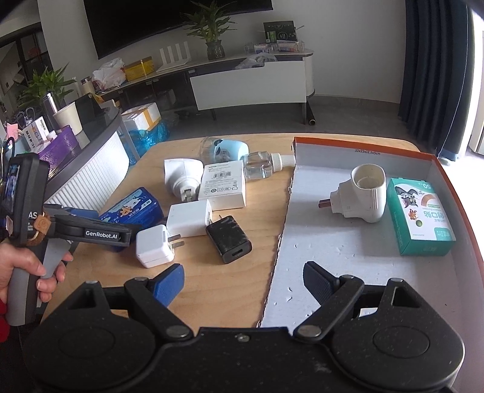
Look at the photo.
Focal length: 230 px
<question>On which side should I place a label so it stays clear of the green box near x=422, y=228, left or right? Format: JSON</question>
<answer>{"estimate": "left"}</answer>
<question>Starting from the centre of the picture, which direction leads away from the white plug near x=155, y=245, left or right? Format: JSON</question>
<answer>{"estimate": "right"}</answer>
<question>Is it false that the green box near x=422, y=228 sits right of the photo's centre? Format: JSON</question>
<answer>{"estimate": "no"}</answer>
